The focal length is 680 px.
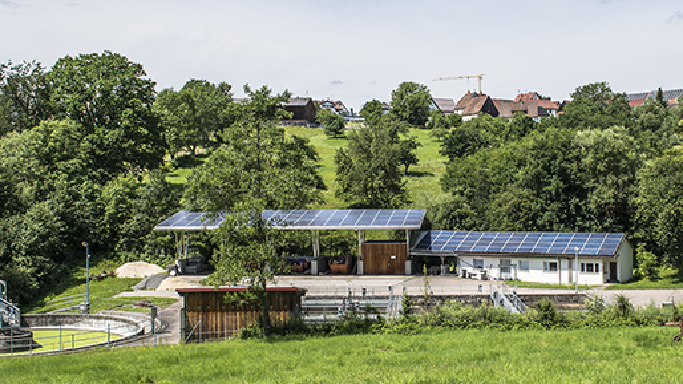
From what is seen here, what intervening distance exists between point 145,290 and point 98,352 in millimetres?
24278

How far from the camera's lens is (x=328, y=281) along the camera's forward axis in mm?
49238

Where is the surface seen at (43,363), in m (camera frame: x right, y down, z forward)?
(-9.30, 5.43, 21.86)

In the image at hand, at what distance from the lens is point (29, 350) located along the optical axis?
3158 centimetres

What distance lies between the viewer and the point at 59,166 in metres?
63.0

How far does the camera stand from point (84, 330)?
38366 millimetres

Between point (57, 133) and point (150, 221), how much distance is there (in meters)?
13.2

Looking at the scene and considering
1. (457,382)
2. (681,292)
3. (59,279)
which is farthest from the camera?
(59,279)

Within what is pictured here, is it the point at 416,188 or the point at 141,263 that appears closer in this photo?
the point at 141,263

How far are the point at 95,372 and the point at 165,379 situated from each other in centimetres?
307

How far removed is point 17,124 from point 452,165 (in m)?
47.2

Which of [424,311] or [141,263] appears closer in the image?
[424,311]

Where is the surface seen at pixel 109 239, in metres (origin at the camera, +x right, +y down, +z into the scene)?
(-19.56, 4.20, 59.56)

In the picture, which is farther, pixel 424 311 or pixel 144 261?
pixel 144 261

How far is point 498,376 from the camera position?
40.3 feet

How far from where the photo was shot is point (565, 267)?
4709 centimetres

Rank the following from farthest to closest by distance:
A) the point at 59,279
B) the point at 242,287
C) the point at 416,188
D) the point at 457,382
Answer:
the point at 416,188, the point at 59,279, the point at 242,287, the point at 457,382

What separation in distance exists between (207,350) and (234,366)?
4.68 m

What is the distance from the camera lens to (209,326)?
3003 cm

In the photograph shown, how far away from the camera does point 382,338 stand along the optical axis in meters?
24.2

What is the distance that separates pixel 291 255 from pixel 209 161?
26543mm

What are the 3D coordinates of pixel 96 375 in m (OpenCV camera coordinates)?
(-6.37, 4.83, 18.07)

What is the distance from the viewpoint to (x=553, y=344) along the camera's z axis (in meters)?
19.5
